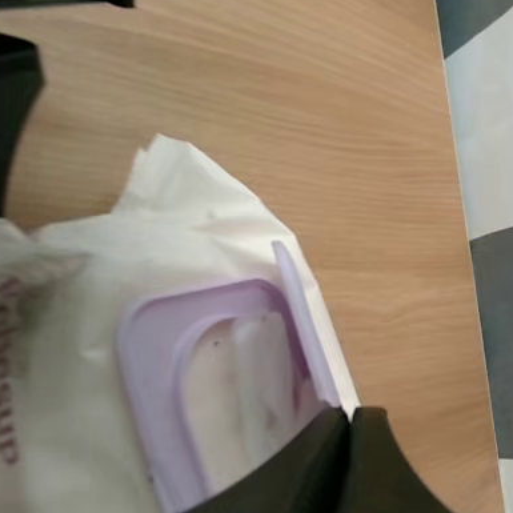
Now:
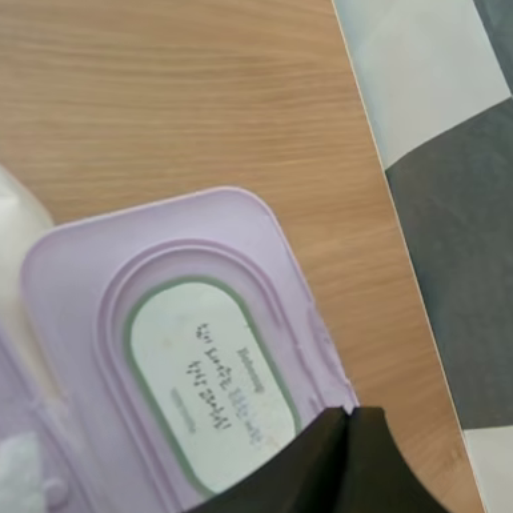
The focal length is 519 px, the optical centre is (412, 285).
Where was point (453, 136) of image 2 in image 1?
out of view
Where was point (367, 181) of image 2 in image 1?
[456, 248]
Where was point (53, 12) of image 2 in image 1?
[280, 98]
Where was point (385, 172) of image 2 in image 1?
[469, 242]
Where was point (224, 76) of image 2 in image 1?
[374, 154]
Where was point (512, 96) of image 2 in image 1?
out of view
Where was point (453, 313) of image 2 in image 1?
[507, 363]
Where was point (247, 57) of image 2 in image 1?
[389, 142]
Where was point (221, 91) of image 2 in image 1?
[371, 165]
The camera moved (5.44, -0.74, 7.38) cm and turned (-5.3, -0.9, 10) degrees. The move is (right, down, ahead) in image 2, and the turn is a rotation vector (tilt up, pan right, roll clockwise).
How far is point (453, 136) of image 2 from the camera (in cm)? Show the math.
Same point in image 1: out of view, so can't triangulate
Depth by eye ≈ 26.7 cm
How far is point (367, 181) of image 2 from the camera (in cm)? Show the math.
Same point in image 1: (456, 248)
Lens distortion: small
Without the rotation = (456, 248) rotated by (5.3, 0.9, -10) degrees = (453, 192)
Disparity in x = 453 - 367 = 86 px
Pixels from centre = 453 - 412 = 41 px
Depth = (focal length * move right - pixels from centre * move ahead) / disparity = (519 * 5.44 - 41 * 7.38) / 86 = (2823.36 - 302.58) / 86 = 2520.78 / 86 = 29.3 cm
